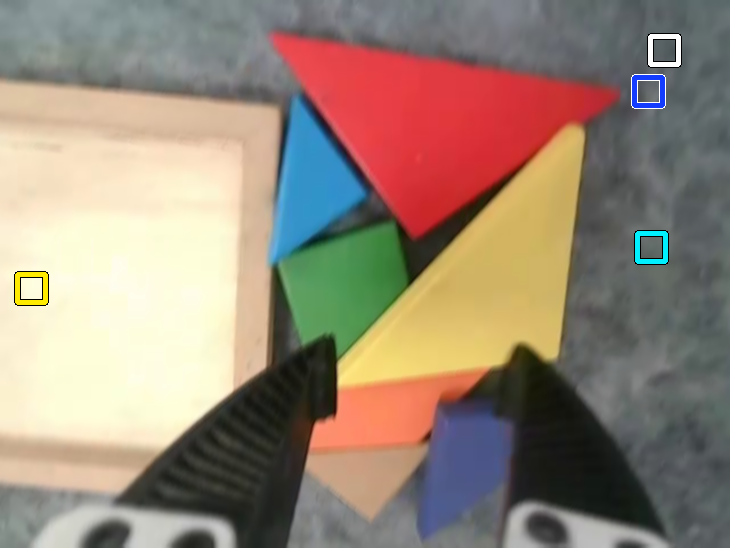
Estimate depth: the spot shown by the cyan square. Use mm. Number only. 154
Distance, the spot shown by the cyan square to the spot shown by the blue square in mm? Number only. 44
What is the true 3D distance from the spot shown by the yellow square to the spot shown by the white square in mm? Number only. 199
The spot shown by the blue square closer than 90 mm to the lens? No.
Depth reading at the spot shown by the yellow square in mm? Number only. 163
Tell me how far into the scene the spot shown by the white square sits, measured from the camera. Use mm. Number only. 144
